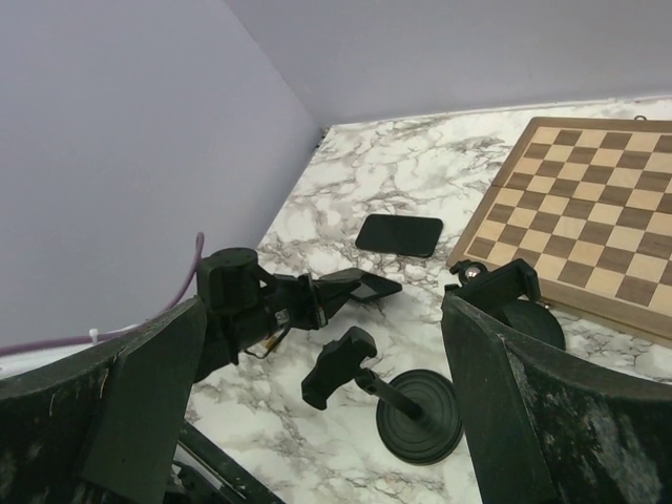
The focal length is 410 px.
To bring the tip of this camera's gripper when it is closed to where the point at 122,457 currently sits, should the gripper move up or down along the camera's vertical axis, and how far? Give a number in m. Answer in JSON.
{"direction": "down", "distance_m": 0.027}

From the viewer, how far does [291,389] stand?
2.077ft

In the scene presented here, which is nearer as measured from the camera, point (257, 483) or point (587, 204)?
point (587, 204)

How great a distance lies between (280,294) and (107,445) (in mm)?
458

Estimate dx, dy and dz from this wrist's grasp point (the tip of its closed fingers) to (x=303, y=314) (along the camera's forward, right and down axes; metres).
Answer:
(0.412, -0.041, 0.062)

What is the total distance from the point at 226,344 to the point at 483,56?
59.2cm

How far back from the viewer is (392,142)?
83.7 centimetres

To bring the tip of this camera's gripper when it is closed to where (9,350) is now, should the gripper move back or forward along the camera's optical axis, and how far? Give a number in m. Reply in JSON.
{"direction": "forward", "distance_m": 0.229}

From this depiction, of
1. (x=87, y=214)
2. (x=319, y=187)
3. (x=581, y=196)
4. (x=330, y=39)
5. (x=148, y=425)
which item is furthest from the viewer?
(x=319, y=187)

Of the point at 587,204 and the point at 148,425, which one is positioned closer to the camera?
the point at 148,425

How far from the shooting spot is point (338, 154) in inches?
35.95

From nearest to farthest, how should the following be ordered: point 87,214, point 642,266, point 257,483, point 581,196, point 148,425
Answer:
point 148,425 → point 642,266 → point 581,196 → point 257,483 → point 87,214

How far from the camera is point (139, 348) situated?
101 mm

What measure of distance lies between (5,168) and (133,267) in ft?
0.785

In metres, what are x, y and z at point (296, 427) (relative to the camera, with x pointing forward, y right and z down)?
(0.591, -0.061, 0.250)

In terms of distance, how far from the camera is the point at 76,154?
2.151 feet

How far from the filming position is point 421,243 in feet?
2.126

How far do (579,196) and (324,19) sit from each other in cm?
53.3

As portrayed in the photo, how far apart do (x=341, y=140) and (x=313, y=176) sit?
0.110 metres

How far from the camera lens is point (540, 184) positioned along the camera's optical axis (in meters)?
0.570

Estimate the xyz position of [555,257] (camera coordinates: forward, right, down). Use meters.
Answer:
(0.502, 0.266, 0.004)

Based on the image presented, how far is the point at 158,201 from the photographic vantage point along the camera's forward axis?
0.760m

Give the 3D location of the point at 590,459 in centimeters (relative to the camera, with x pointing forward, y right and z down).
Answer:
(6.1, 3.8, 3.1)

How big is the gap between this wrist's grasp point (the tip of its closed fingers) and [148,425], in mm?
66

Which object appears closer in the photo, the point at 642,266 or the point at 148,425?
the point at 148,425

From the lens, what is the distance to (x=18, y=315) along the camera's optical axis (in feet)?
2.047

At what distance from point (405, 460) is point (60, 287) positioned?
1.939ft
